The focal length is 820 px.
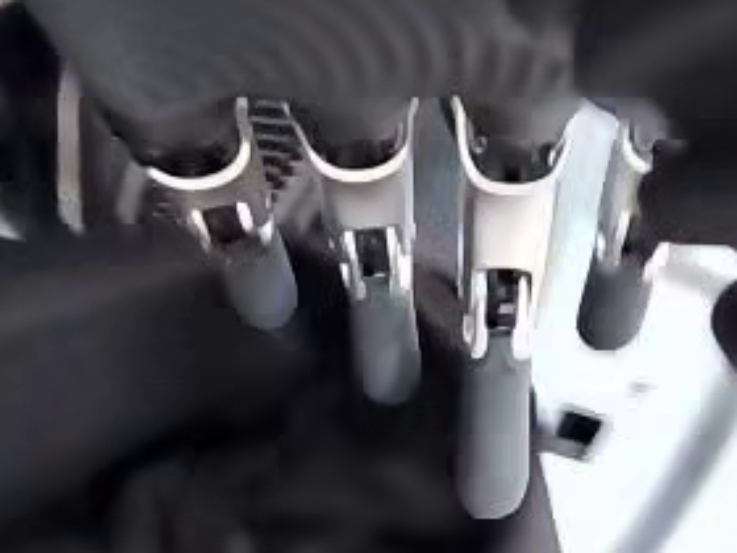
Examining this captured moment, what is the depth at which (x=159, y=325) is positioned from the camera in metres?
0.16

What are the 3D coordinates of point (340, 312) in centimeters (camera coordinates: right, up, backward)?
(-0.5, -0.7, -16.7)

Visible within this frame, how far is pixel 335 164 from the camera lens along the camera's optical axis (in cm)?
12.0

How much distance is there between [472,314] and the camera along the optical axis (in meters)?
0.13

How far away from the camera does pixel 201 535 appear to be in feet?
0.56

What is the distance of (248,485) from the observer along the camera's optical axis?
0.547ft

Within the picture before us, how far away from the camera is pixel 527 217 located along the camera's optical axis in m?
0.12

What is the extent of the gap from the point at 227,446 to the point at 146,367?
0.076 ft

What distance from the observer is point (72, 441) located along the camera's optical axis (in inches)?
6.54

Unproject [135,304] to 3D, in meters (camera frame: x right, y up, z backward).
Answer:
(-0.042, -0.006, -0.158)

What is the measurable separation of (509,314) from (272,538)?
71mm

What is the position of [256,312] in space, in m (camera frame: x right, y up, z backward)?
(-0.018, -0.006, -0.138)

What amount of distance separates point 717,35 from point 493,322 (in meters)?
0.08

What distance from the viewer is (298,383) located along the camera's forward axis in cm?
16.9

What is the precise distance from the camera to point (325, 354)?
0.17m
